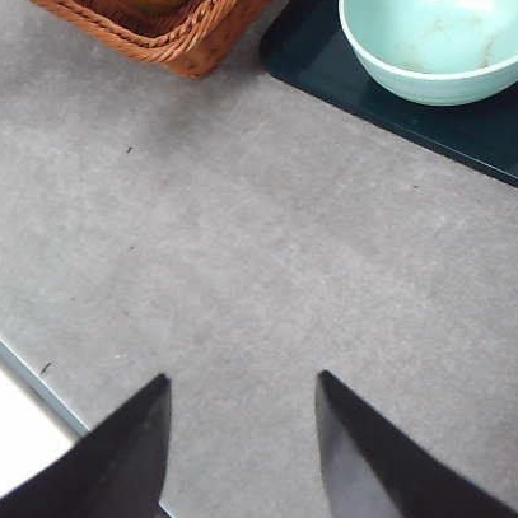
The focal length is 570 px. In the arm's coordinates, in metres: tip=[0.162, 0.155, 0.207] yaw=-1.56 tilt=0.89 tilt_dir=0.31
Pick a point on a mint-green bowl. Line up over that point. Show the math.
Mint-green bowl: at (447, 26)
Spot straight below the gripper: (367, 480)
Gap right in the image: about 0.075 m
Gap up in the image: about 0.259 m
Image right, in the arm's axes = (cos(yaw), sin(yaw)) = (cos(-1.56), sin(-1.56)) = (0.011, -1.000)
Image up, in the arm's axes = (-sin(yaw), cos(yaw)) = (1.000, 0.011)
Move = gap right * image right + gap up * image up = 0.075 * (0.011, -1.000) + 0.259 * (1.000, 0.011) = (0.260, -0.072) m
New position = tip + move = (0.162, 0.155) + (0.260, -0.072) = (0.422, 0.083) m
Distance to move = sqrt(0.260^2 + (-0.072)^2) = 0.270 m
Already lined up (within 0.02 m)? 0.270 >= 0.02, so no
